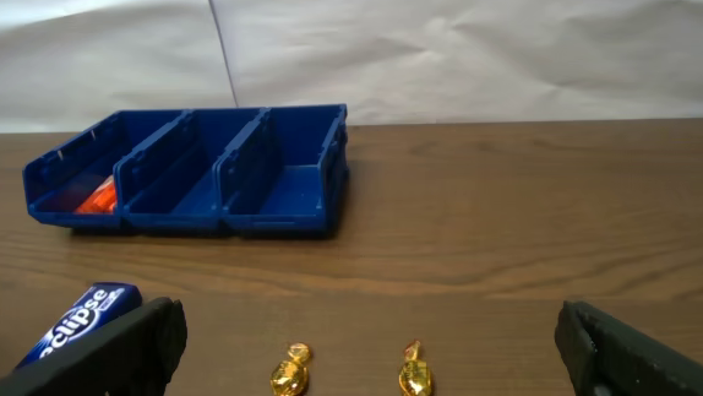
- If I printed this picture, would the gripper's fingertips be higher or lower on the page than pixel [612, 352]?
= higher
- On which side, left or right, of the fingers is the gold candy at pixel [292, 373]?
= left
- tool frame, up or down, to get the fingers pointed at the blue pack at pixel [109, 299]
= down
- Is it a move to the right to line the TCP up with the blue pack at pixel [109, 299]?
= no
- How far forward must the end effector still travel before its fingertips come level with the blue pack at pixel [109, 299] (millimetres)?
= 144
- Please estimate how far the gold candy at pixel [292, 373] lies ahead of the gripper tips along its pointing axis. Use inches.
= 3.6
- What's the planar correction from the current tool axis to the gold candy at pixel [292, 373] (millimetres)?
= left 55, down 157
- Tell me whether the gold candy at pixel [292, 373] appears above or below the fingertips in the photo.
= below
